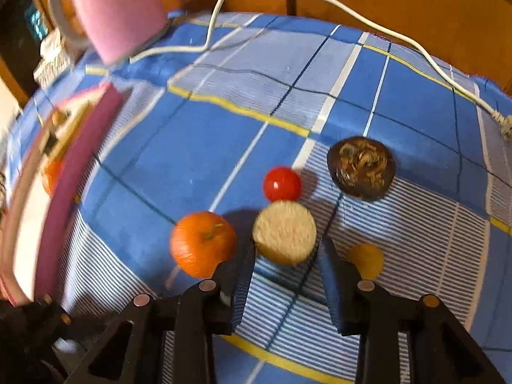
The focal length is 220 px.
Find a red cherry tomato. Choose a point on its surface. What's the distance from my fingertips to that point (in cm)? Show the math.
Where the fingertips would meet: pixel (288, 244), depth ≈ 12.9 cm
Red cherry tomato: pixel (282, 184), depth ≈ 13.3 cm
Forward = object depth − fingertip depth = 13.3 − 12.9 = 0.4 cm
Right of the fingertips ≈ -0.4 cm
Down from the fingertips ≈ -3.6 cm
Total distance = √(forward² + right² + down²) = √(0.4² + (-0.4)² + (-3.6)²) = 3.6 cm
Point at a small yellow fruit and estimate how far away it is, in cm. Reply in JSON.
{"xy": [365, 259], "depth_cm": 11.5}
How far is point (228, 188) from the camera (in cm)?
15.5
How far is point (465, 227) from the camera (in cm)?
13.2
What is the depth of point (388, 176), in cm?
13.5
